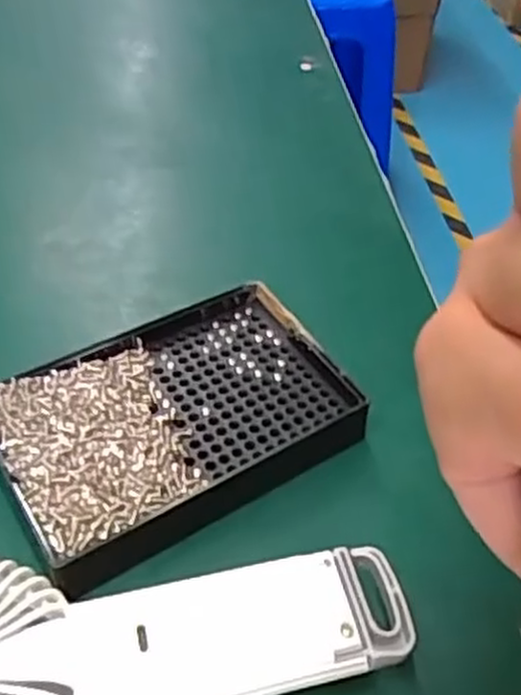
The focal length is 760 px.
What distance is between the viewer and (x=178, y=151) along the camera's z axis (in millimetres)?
483

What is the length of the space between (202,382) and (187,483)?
0.173 ft

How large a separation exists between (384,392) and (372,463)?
0.042 m

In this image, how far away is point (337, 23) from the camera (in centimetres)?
135.2

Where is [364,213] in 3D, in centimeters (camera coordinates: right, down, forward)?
(6.2, -7.9, 44.9)

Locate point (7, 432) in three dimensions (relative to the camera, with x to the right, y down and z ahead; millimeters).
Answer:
(-96, 32, 295)

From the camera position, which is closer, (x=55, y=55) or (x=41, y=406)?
(x=41, y=406)

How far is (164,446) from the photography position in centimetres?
30.2

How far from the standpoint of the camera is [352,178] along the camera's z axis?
1.545 ft

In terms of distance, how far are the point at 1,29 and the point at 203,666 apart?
1.833ft

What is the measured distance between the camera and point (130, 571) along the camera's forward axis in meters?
0.286

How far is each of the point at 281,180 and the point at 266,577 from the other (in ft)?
0.922

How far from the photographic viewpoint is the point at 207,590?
0.251 m

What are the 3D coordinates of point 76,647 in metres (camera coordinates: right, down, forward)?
(-0.053, 0.087, 0.229)

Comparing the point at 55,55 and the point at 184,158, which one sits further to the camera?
the point at 55,55

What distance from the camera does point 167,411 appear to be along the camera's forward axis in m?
0.318

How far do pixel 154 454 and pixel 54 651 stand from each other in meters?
0.087

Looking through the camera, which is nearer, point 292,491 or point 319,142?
point 292,491

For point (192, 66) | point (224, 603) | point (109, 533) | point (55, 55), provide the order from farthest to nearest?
point (55, 55), point (192, 66), point (109, 533), point (224, 603)

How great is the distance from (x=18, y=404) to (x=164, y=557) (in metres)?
0.082

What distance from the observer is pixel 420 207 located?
170.0 centimetres

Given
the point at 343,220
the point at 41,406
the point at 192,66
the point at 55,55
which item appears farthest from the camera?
the point at 55,55

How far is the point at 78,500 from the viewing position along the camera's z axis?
0.277 m
